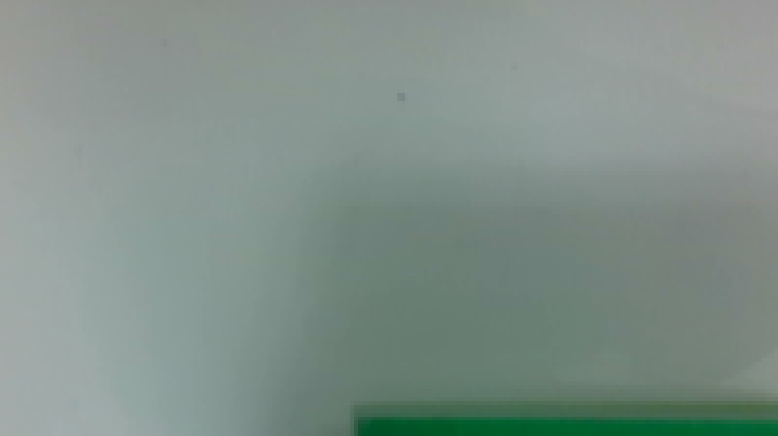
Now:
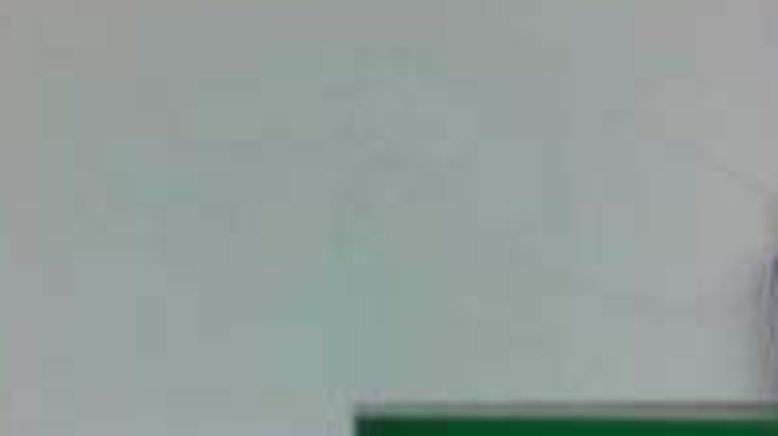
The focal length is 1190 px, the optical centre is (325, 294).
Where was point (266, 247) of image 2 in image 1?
[168, 197]
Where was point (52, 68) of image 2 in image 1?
out of view
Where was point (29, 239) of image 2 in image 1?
out of view
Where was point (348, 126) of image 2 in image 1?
out of view
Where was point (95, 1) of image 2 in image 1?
out of view
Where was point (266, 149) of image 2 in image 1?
out of view
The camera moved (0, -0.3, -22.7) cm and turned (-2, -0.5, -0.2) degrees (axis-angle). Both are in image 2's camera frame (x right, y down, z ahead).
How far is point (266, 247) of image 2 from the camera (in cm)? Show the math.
Same point in image 1: (168, 197)
Lens distortion: small
Without the rotation = (168, 197) rotated by (2, 0.5, 0.2) degrees = (178, 155)
Shift in y = 155 − 247 = -92 px
Pixels from centre = 155 − 294 = -139 px
Depth = (focal length × move down − pixels from centre × move ahead) / shift = (1190 × (-0.3) − (-139) × (-22.7)) / (-92) = (-357 − 3155.3) / (-92) = -3512.3 / (-92) = 38.2 cm
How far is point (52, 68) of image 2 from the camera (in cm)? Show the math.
Same point in image 1: out of view, so can't triangulate
Estimated depth ≈ 38.3 cm
